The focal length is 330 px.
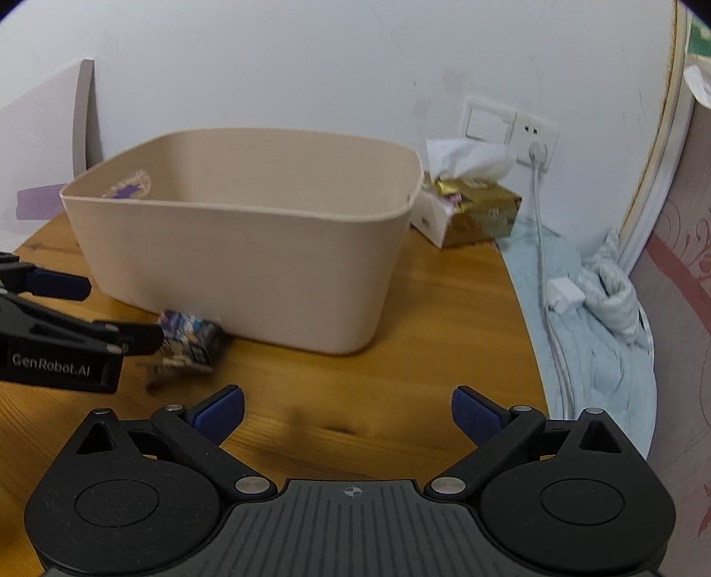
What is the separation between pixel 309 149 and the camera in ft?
1.042

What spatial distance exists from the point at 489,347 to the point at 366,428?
134 mm

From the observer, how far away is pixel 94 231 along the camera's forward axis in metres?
0.187

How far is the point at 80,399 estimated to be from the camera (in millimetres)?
182

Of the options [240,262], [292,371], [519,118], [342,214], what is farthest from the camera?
[519,118]

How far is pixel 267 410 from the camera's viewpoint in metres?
0.206

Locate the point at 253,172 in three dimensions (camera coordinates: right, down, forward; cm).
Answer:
(-11.5, -16.0, 34.2)

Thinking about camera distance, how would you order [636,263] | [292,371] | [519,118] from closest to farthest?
[292,371]
[519,118]
[636,263]

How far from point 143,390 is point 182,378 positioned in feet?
0.108

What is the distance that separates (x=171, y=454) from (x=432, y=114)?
563 mm

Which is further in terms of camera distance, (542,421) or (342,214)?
(342,214)

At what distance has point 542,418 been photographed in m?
0.082

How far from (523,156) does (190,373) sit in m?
0.576

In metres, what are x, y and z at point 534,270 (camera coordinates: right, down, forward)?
(0.274, -0.064, 0.449)

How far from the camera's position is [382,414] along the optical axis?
0.701 feet

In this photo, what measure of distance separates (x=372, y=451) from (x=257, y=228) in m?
0.146

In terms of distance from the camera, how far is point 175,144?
1.038 feet

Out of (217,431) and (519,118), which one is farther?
(519,118)

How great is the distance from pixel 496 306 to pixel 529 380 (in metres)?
0.092

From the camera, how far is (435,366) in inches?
9.79

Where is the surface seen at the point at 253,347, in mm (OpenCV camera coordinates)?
(-76, 27, 243)

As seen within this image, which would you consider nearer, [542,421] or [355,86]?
[542,421]

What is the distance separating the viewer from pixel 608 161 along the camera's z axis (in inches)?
17.17
